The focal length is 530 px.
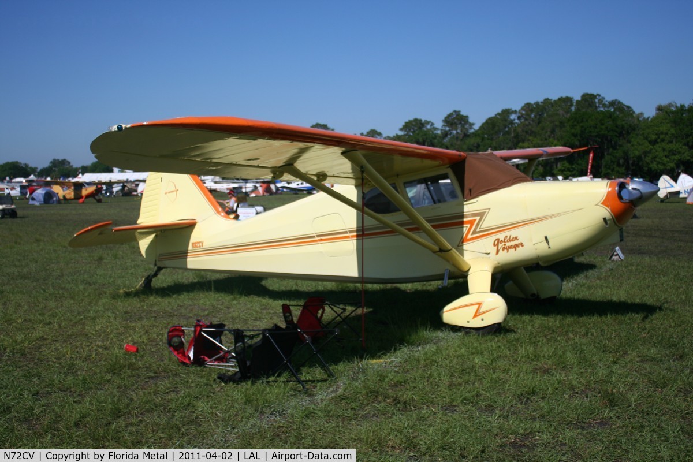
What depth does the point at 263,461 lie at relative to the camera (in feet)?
10.6

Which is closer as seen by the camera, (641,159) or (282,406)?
(282,406)

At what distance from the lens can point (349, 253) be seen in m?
7.09

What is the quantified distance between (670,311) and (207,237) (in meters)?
6.37

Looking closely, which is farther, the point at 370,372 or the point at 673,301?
the point at 673,301

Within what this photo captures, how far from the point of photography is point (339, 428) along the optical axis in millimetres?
3621

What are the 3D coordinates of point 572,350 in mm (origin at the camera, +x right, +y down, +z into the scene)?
(2177, 1148, 5094)

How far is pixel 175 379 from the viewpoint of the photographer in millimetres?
4672

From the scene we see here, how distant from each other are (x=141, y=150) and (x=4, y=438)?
2.31 m

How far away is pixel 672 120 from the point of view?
65.1 metres

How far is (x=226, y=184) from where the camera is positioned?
4775 cm

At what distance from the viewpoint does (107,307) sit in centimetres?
742

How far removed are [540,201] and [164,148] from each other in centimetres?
407

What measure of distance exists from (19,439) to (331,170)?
4.07 meters

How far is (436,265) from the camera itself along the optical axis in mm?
6562

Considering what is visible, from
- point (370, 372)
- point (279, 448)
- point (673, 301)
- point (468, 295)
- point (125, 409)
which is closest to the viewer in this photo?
point (279, 448)

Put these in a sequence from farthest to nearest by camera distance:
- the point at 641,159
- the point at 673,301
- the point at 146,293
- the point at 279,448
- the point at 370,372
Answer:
the point at 641,159 > the point at 146,293 > the point at 673,301 > the point at 370,372 > the point at 279,448

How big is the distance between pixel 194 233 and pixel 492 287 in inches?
191

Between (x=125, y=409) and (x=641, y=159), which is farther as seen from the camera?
(x=641, y=159)

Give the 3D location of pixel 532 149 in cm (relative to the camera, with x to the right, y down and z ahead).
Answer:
(356, -155, 1011)

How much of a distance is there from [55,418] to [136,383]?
2.79ft

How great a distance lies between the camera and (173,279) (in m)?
9.72

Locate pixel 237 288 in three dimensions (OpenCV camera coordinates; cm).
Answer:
(-180, 95, 875)
